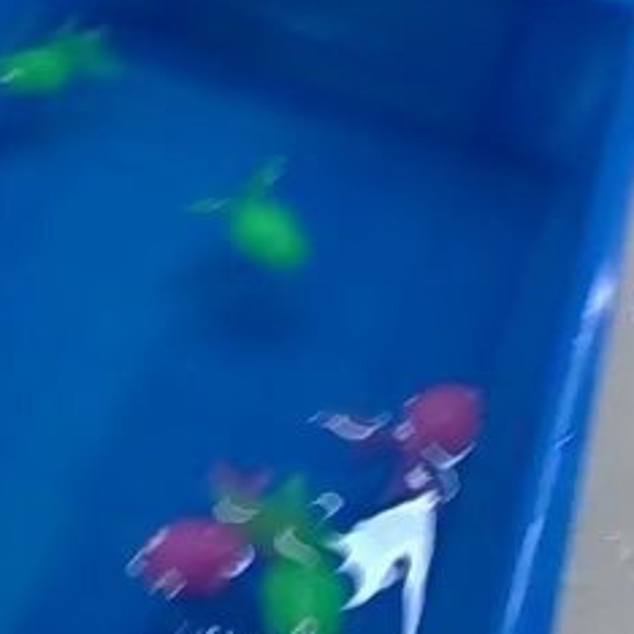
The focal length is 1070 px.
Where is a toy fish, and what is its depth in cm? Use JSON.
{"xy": [199, 554], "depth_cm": 23.4}
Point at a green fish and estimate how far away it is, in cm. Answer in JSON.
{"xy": [264, 228], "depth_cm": 30.2}
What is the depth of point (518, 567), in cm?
18.7
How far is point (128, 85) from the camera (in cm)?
34.6
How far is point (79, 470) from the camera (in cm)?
24.7
